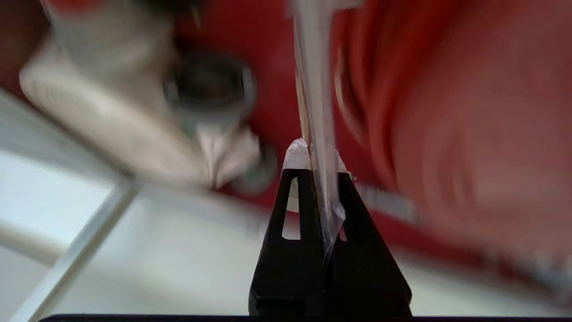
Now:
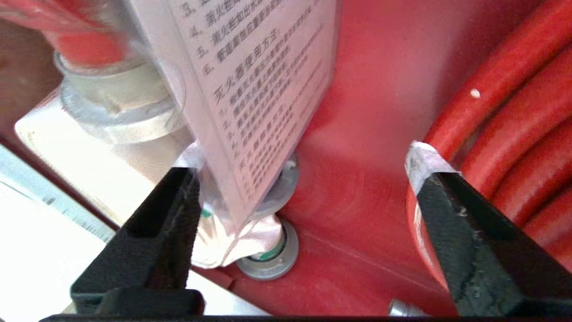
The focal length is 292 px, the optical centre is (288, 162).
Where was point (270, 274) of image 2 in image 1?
[259, 186]
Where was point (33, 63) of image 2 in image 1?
[19, 28]
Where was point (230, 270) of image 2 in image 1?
[226, 188]
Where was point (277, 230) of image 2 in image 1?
[258, 148]
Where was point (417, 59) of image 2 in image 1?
out of view
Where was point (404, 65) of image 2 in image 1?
out of view
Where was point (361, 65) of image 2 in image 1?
out of view
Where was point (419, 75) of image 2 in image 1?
out of view
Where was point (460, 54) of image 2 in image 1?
out of view
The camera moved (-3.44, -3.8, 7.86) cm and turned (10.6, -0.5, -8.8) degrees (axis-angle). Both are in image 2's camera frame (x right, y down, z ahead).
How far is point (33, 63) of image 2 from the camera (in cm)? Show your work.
Same point in image 1: (19, 28)
Lens distortion: small
Corrected for the turn = (19, 28) rotated by (-10.6, 0.5, 8.8) degrees = (61, 54)
Shift in x = 61 − 33 = 28 px
Pixels from centre = 61 − 288 = -227 px
Depth = (focal length × move right − pixels from centre × move ahead) / shift = (292 × (-3.44) − (-227) × 7.86) / 28 = (-1004.48 − (-1784.22)) / 28 = 779.74 / 28 = 27.8 cm
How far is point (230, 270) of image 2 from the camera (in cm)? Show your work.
Same point in image 1: (226, 188)
Lens distortion: small
Corrected for the turn = (226, 188) rotated by (-10.6, 0.5, 8.8) degrees = (219, 234)
Shift in y = 234 − 270 = -36 px
Pixels from centre = 234 − 162 = 72 px
Depth = (focal length × move down − pixels from centre × move ahead) / shift = (292 × (-3.8) − 72 × 7.86) / (-36) = (-1109.6 − 565.92) / (-36) = -1675.52 / (-36) = 46.5 cm
